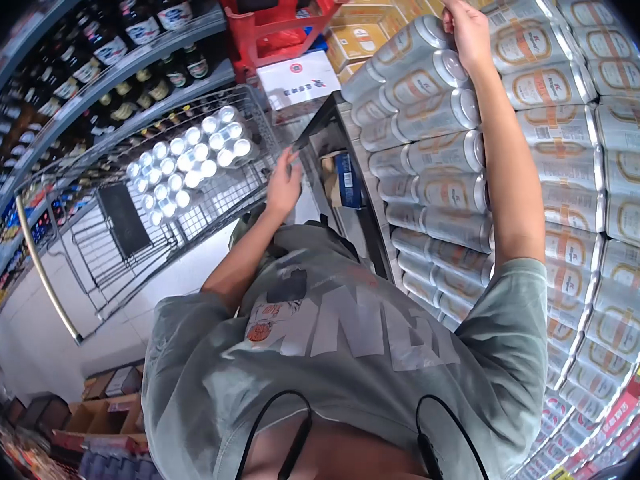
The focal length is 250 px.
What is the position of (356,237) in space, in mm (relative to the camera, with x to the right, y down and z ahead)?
(152, -9, 1010)

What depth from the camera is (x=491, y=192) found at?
0.891 ft

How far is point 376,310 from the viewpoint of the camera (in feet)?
0.85

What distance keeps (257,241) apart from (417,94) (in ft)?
1.30

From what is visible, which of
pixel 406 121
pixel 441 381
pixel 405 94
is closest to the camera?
pixel 441 381

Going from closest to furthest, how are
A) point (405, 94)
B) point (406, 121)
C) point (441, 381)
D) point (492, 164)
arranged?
point (441, 381)
point (492, 164)
point (405, 94)
point (406, 121)

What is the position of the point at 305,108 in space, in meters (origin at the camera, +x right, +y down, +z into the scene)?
(-0.069, -0.662, 1.105)

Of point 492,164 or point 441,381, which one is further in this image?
point 492,164

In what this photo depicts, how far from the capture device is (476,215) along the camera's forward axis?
12.73 inches

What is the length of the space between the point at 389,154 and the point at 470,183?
22.1 centimetres

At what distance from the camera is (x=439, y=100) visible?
0.28m

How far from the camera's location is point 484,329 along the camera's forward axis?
225 millimetres

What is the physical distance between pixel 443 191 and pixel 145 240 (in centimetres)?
89.6

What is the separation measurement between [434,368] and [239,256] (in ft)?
1.22

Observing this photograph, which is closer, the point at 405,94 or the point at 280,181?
the point at 405,94

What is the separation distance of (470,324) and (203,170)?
0.81 m

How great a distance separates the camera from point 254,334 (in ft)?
0.77

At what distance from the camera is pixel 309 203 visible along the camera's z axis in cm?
141.6

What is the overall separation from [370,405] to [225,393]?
0.13m

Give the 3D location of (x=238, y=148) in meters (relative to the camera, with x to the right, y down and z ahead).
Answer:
(-0.256, -0.291, 0.713)

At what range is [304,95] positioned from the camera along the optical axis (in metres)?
0.96

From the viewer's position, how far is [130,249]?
2.060ft
